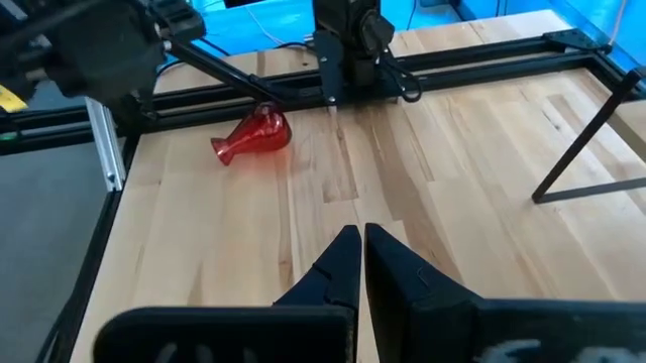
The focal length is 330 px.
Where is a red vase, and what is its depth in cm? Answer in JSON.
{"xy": [260, 135], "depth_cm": 45.3}
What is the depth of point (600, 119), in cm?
27.8
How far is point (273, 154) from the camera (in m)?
0.468
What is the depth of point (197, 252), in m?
0.383
